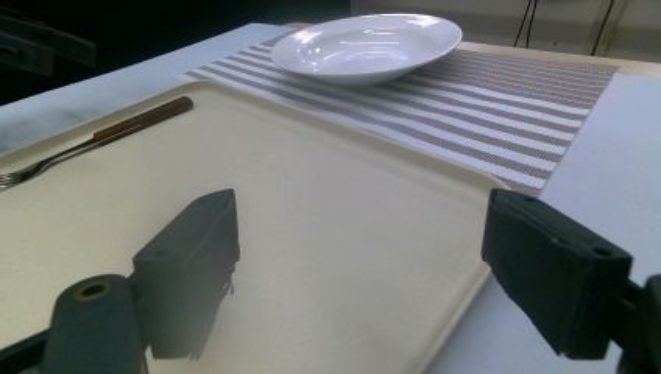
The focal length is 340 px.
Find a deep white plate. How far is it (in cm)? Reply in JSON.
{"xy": [356, 50], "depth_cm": 42.9}
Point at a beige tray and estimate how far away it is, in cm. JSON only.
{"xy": [360, 271], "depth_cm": 17.5}
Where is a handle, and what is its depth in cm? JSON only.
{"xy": [175, 106], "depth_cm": 35.2}
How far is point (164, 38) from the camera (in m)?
0.830
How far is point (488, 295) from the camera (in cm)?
16.0
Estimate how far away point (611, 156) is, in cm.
22.6
